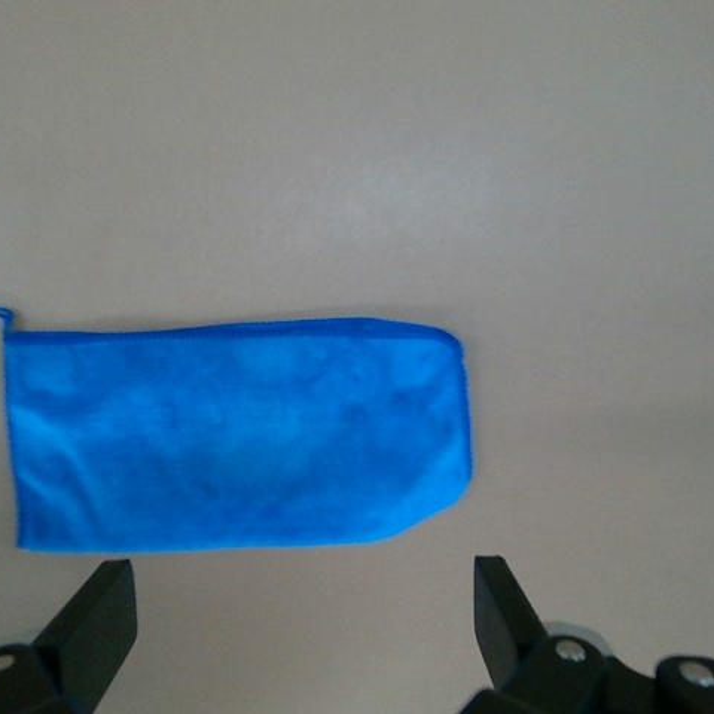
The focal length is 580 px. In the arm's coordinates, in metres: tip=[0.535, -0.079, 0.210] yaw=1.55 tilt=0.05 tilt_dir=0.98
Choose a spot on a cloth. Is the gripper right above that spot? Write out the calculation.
Cloth: at (301, 432)
Going straight down, the gripper lands at: (308, 406)
Error right in the picture ~ -0.005 m
Error up in the picture ~ -0.017 m
Picture right, in the arm's axes = (cos(yaw), sin(yaw)) = (cos(1.55), sin(1.55)) = (0.021, 1.000)
Picture up, in the arm's axes = (-sin(yaw), cos(yaw)) = (-1.000, 0.021)
Move = error right * picture right + error up * picture up = -0.005 * (0.021, 1.000) + (-0.017) * (-1.000, 0.021) = (0.017, -0.005) m
New position = tip + move = (0.535, -0.079) + (0.017, -0.005) = (0.552, -0.084) m
Length of the move = sqrt(0.017**2 + (-0.005)**2) = 0.018 m
Lined up (within 0.02 m)? 0.018 < 0.02, so yes
